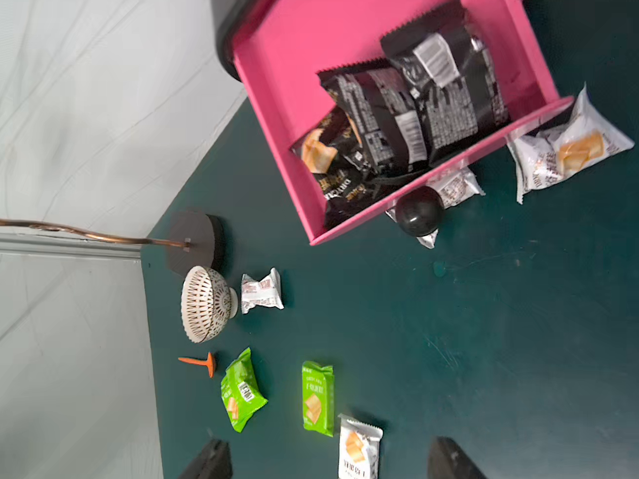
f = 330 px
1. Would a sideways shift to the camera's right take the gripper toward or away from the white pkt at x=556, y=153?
toward
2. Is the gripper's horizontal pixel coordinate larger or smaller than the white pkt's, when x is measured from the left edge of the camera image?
smaller
